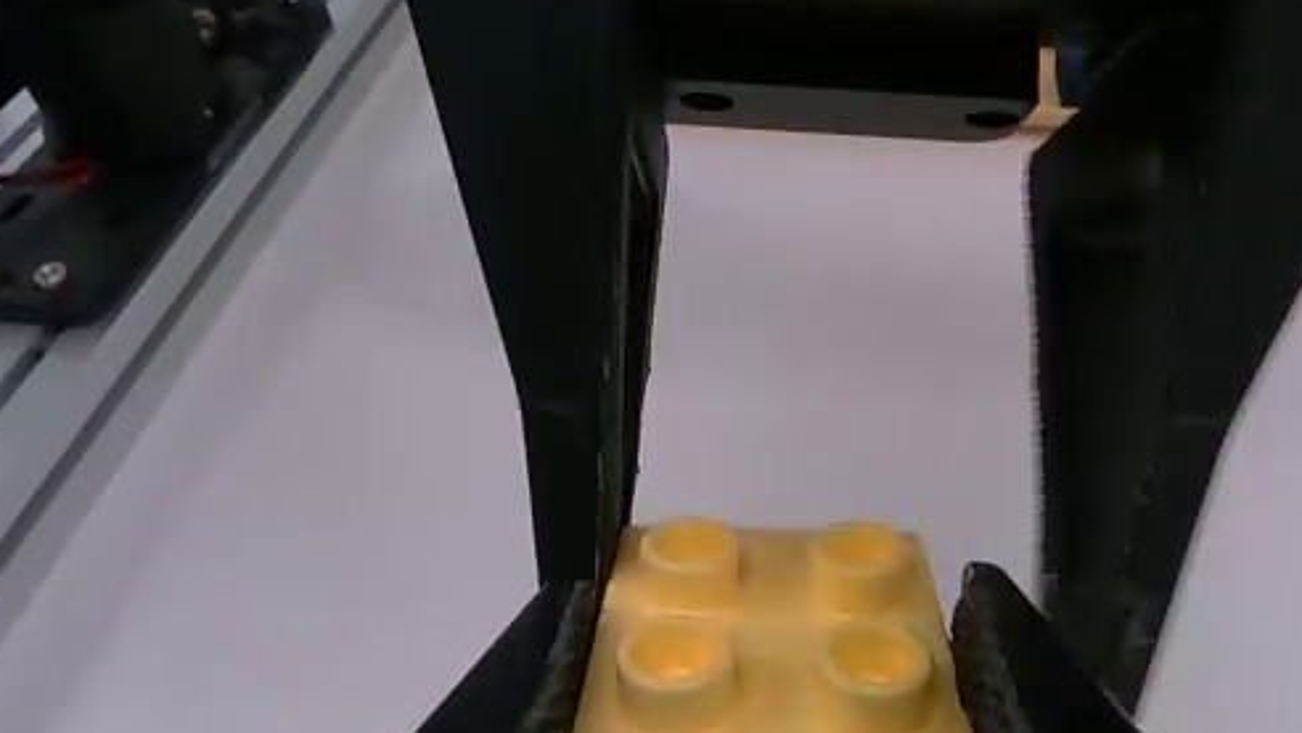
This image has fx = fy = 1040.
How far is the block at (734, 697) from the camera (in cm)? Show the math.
Real size ≈ 2.9 cm
Edge pixels: (580, 697), (956, 697)
Apparent size = 956 − 580 = 376 px
Distance from the camera = focal length × real size ÷ apparent size = 1040 × 2.9 ÷ 376 = 8.0 cm
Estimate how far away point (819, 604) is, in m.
0.092
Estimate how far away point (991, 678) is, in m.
0.074
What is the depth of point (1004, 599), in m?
0.084
